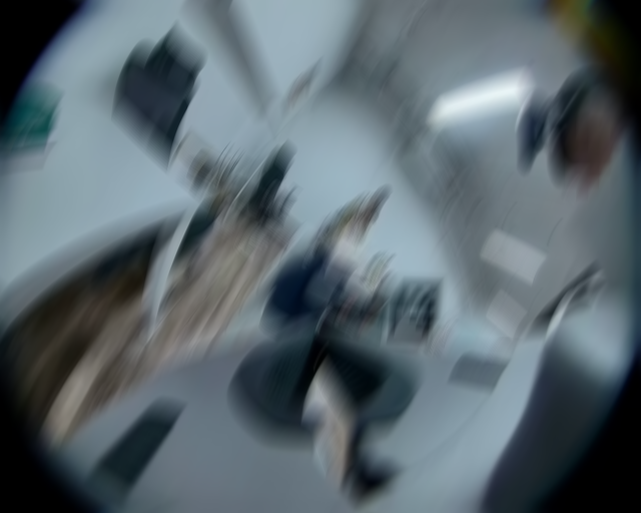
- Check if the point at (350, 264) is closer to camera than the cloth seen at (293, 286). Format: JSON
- {"result": false}
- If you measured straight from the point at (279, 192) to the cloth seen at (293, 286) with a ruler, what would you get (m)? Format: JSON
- {"result_m": 2.64}
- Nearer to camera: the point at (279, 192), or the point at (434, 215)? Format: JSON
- {"result": "point at (279, 192)"}
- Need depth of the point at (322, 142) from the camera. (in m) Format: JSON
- {"result_m": 2.30}
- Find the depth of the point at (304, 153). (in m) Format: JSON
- {"result_m": 2.35}
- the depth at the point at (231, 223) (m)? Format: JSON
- {"result_m": 1.71}
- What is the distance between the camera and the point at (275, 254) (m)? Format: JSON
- {"result_m": 2.00}
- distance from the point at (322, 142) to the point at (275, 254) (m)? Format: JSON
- {"result_m": 2.07}
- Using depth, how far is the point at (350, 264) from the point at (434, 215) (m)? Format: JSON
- {"result_m": 3.13}
